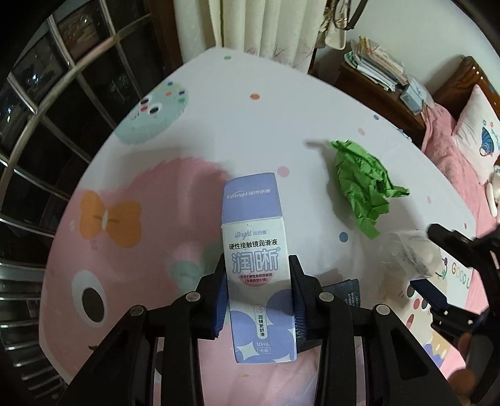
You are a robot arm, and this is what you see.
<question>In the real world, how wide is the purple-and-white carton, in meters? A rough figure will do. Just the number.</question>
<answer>0.04</answer>
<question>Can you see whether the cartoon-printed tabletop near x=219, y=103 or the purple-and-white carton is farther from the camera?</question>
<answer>cartoon-printed tabletop</answer>
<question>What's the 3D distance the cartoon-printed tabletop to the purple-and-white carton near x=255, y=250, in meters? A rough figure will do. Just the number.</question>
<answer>0.23</answer>
